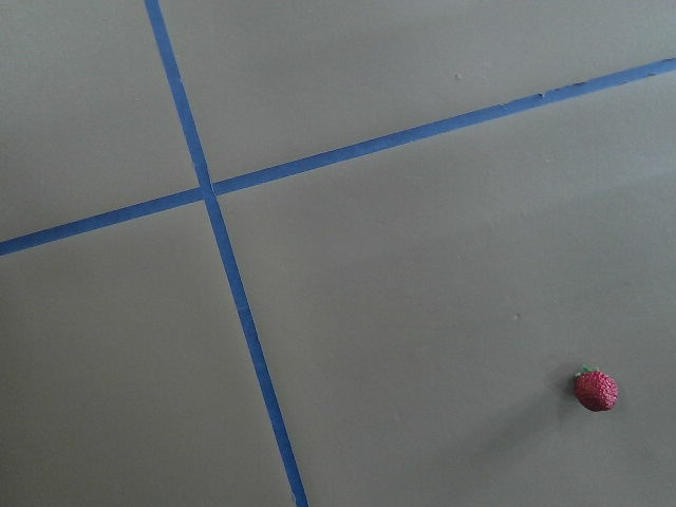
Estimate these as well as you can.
point (117, 388)–point (475, 393) distance (centimeters): 28.0
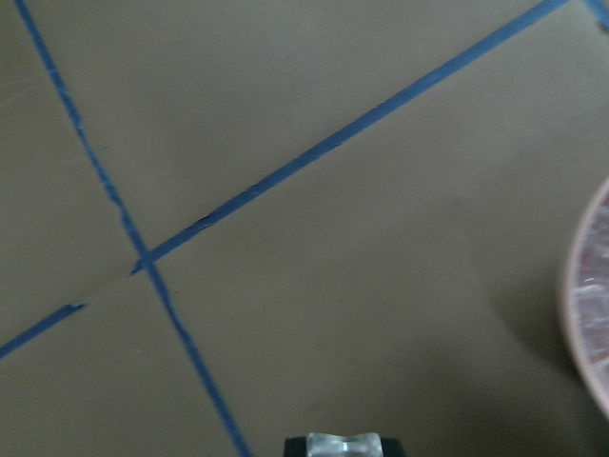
point (337, 348)–point (586, 435) distance (centimeters): 18.3
